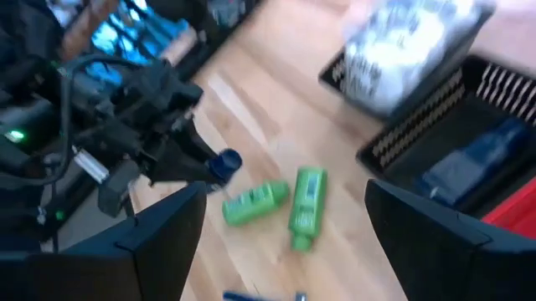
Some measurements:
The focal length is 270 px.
<question>In the image, which vertical direction moves the gripper toward the black bin at <487, 93>?
A) up
B) down</question>
<answer>A)</answer>
<question>Moving 400 mm along the pointing direction, do the gripper's fingertips overshoot the green bottle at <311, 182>?
A) Yes
B) No</question>
<answer>A)</answer>
<question>in the image, relative to the black bin at <487, 93>, is the green bottle left or right?
A) left
B) right</question>
<answer>A)</answer>
<question>in the photo, does the black bin at <487, 93> have to go down or up to get to the green bottle?
A) down
B) up</question>
<answer>A)</answer>
